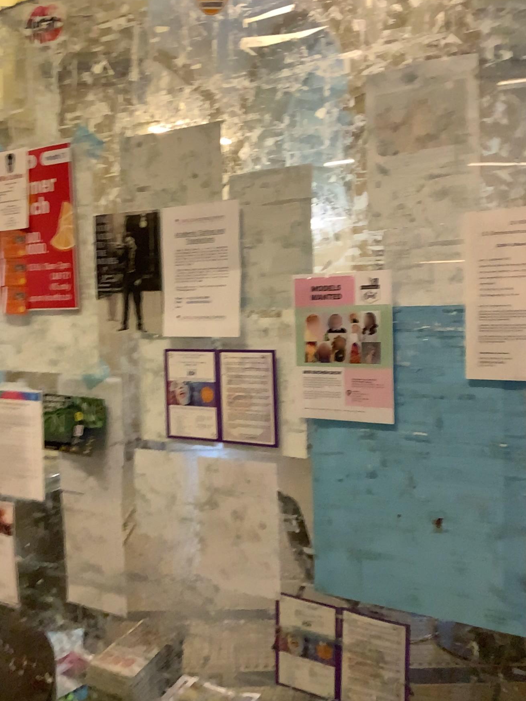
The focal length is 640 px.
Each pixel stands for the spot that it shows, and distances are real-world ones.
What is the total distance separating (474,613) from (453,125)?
908 mm

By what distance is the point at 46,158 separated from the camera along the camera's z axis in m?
1.65

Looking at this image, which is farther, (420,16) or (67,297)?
(67,297)

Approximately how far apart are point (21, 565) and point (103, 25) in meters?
1.43

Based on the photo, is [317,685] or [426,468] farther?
[317,685]

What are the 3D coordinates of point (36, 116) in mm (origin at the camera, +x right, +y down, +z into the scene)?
(-590, -613, 1657)

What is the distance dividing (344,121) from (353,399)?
551 millimetres

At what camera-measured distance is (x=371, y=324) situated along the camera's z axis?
49.1 inches

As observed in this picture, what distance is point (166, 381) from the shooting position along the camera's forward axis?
1.51 m

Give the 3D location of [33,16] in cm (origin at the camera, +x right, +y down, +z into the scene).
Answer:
(-59, -86, 163)

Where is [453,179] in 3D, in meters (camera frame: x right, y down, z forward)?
(0.35, -0.32, 1.18)

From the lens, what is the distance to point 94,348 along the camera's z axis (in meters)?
1.64

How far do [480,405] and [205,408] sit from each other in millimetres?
595

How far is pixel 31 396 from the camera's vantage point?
1.76 meters

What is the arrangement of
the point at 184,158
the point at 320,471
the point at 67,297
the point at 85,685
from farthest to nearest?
the point at 85,685
the point at 67,297
the point at 184,158
the point at 320,471

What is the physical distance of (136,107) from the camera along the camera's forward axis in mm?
1509

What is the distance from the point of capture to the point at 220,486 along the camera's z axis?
149cm

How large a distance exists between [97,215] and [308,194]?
1.90ft

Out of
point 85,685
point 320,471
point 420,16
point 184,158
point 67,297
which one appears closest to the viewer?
point 420,16

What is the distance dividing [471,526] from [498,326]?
38cm

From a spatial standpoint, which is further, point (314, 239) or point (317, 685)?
point (317, 685)

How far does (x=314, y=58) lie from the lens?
1284 millimetres

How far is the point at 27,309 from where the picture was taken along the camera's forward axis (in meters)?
1.72
